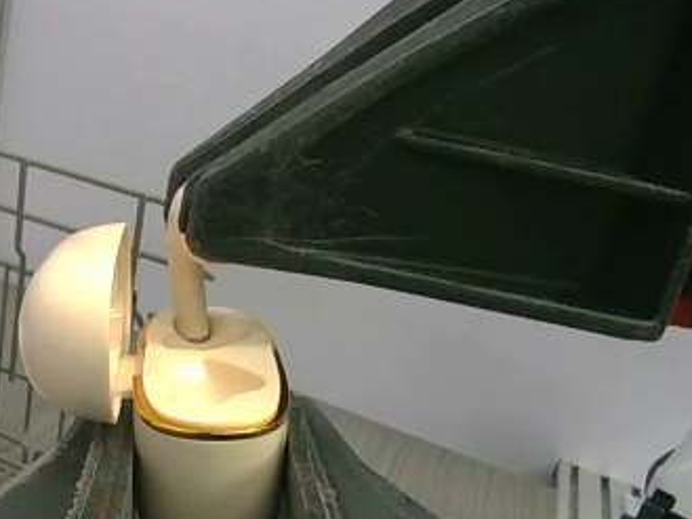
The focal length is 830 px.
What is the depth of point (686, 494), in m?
0.466
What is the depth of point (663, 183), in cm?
13.3
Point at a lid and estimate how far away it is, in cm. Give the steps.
Pixel: (80, 295)
Edge pixels: (75, 234), (75, 414)
Span in pixels = 414 - 234 = 180 px
Physical span ≈ 2.6 cm
Depth = focal length · physical span / span in pixels = 830 · 2.6 / 180 = 12.0 cm
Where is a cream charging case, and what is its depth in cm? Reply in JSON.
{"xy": [211, 400], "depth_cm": 11.4}
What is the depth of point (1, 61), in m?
0.934
